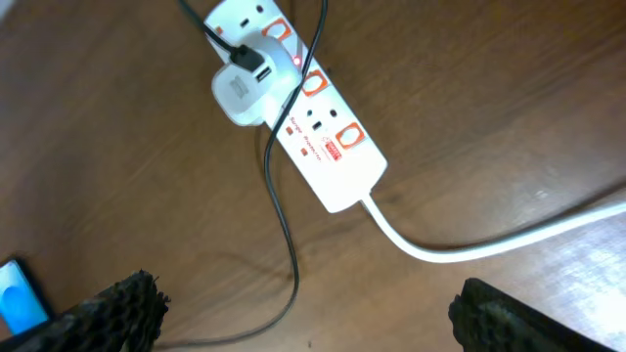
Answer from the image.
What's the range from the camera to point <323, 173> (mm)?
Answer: approximately 274 millimeters
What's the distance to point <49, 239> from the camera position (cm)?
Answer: approximately 39.0 centimeters
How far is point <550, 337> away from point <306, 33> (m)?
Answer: approximately 0.284 meters
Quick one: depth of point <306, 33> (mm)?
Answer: approximately 289 millimeters
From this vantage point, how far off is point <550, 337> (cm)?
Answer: approximately 5.9 centimeters
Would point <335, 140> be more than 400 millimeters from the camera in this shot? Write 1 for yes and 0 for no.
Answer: 0
